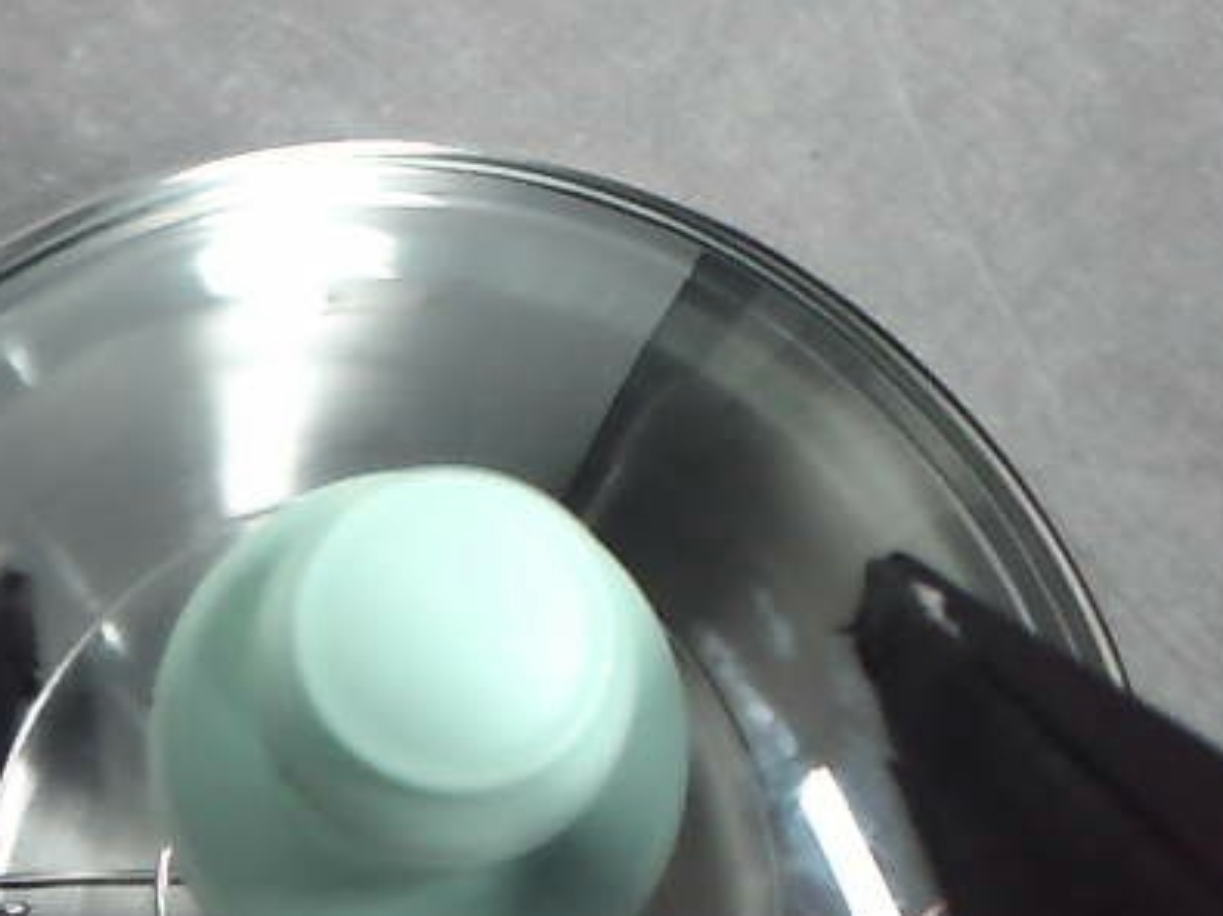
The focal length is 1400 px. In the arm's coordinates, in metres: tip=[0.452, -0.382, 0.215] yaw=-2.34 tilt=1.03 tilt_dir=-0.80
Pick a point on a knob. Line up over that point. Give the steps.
Knob: at (422, 719)
Spot straight below the gripper: (462, 605)
Offset right in the picture ≈ -0.004 m
Offset up in the picture ≈ -0.013 m
Picture right, in the arm's axes = (cos(yaw), sin(yaw)) = (cos(-2.34), sin(-2.34)) = (-0.696, -0.718)
Picture up, in the arm's axes = (-sin(yaw), cos(yaw)) = (0.718, -0.696)
Move = offset right × picture right + offset up × picture up = -0.004 × (-0.696, -0.718) + (-0.013) × (0.718, -0.696) = (-0.007, 0.012) m
New position = tip + move = (0.452, -0.382) + (-0.007, 0.012) = (0.445, -0.370) m
Length of the move = √((-0.007)² + 0.012²) = 0.014 m
Already lined up (within 0.02 m)? 0.014 < 0.02, so yes
